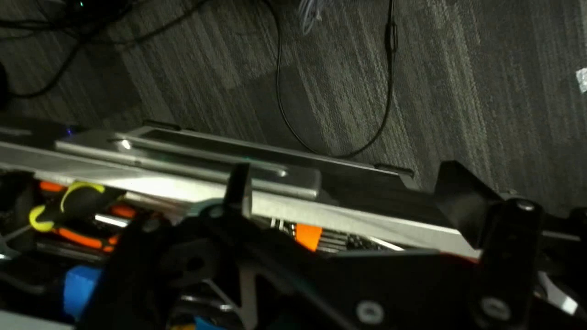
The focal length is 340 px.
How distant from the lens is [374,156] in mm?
1253
